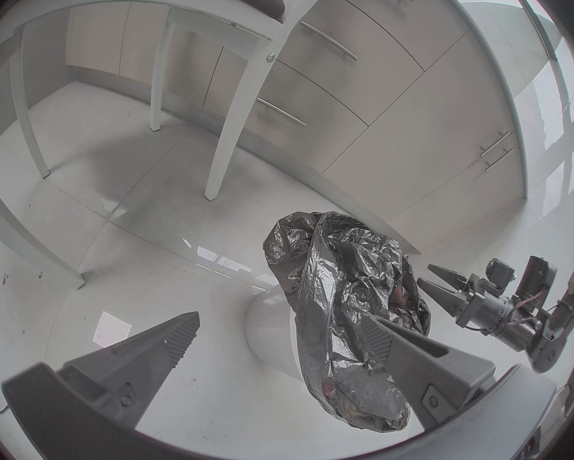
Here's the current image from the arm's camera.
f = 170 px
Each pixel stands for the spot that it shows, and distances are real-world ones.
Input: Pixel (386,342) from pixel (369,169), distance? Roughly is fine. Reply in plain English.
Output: Measured in 3D, the distance from pixel (386,342) to pixel (369,169) is 0.59 m.
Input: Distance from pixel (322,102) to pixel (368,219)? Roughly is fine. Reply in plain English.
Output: The actual distance between pixel (368,219) and pixel (322,102) is close to 0.59 m.
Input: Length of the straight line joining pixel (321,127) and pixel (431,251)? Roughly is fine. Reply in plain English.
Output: From pixel (321,127) to pixel (431,251) it is 0.92 m.
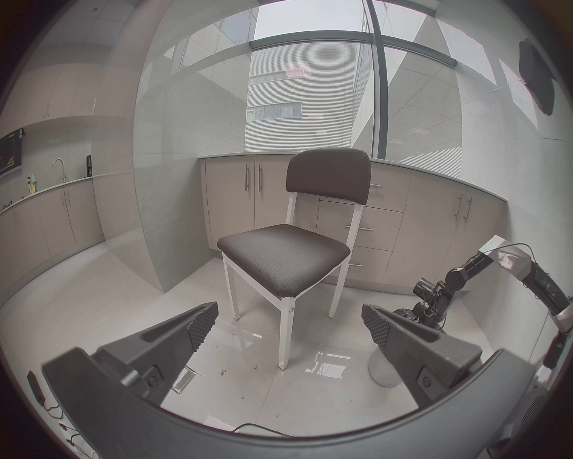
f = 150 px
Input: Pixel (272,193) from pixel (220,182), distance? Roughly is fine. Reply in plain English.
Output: Measured in 3D, the distance from pixel (272,193) to pixel (220,182) is 0.36 m.
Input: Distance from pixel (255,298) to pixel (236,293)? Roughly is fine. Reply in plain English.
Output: The actual distance between pixel (236,293) and pixel (255,298) is close to 0.13 m.
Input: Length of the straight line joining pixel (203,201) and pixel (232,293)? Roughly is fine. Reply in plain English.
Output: From pixel (203,201) to pixel (232,293) it is 0.70 m.
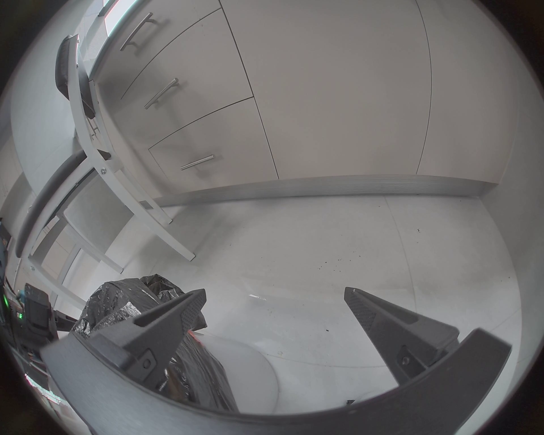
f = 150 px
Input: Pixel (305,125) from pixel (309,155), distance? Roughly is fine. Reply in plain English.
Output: Measured in 3D, the distance from pixel (305,125) to pixel (309,155) is 0.08 m.
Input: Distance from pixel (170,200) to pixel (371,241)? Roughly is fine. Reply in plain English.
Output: The actual distance between pixel (371,241) and pixel (170,200) is close to 0.95 m.
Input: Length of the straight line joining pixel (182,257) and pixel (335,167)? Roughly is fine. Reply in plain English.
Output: From pixel (182,257) to pixel (335,167) it is 0.56 m.
